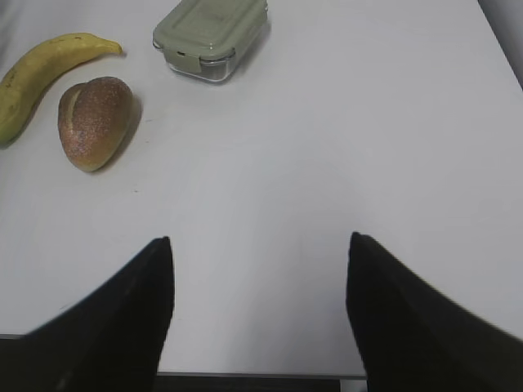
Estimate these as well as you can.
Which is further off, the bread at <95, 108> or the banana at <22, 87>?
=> In this photo, of the bread at <95, 108> and the banana at <22, 87>, the more distant one is the banana.
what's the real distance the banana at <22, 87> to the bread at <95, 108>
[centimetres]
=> The 3D distance between the banana at <22, 87> and the bread at <95, 108> comes to 12.8 centimetres.
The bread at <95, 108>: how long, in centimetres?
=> The overall length of the bread at <95, 108> works out to 9.6 centimetres.
